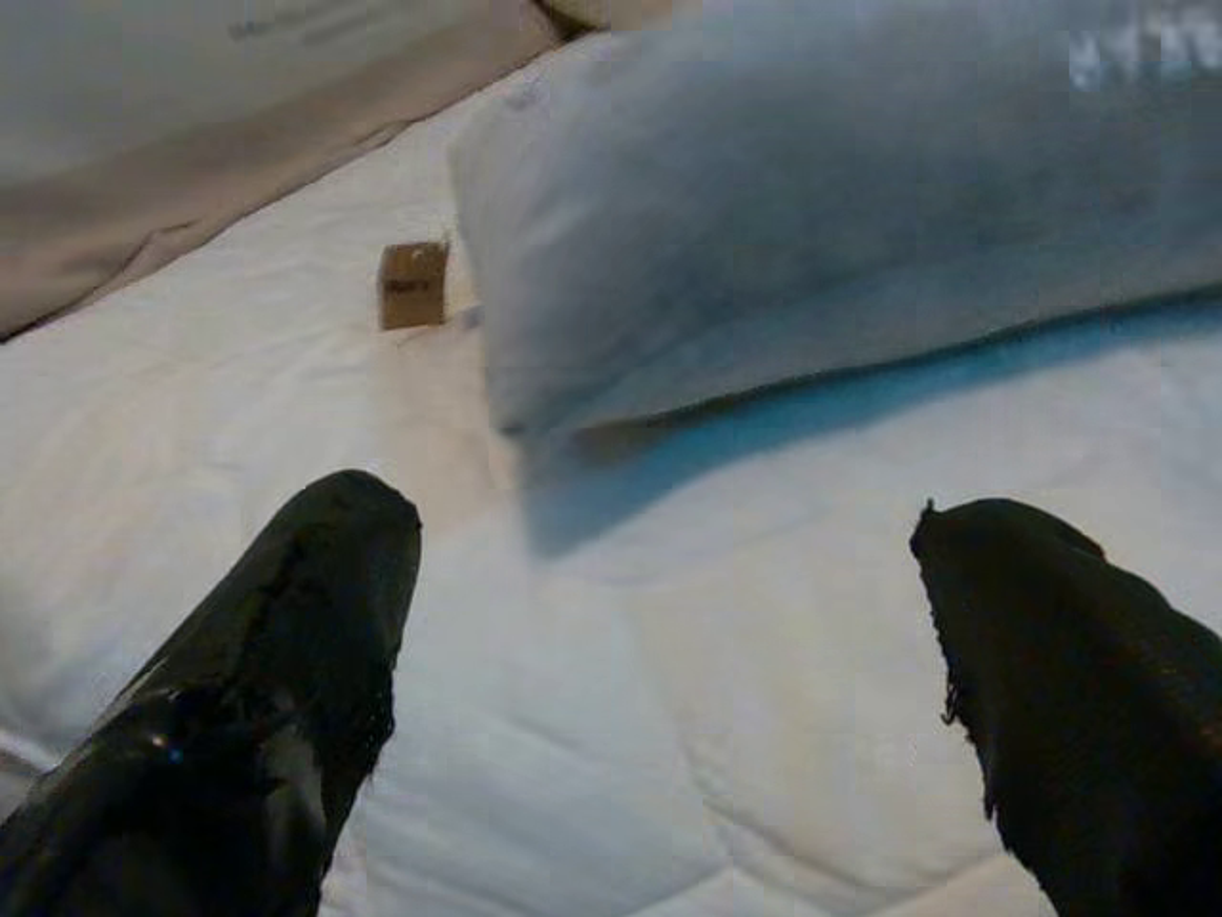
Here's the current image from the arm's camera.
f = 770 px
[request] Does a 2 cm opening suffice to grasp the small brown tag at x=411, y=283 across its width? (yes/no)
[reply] No.
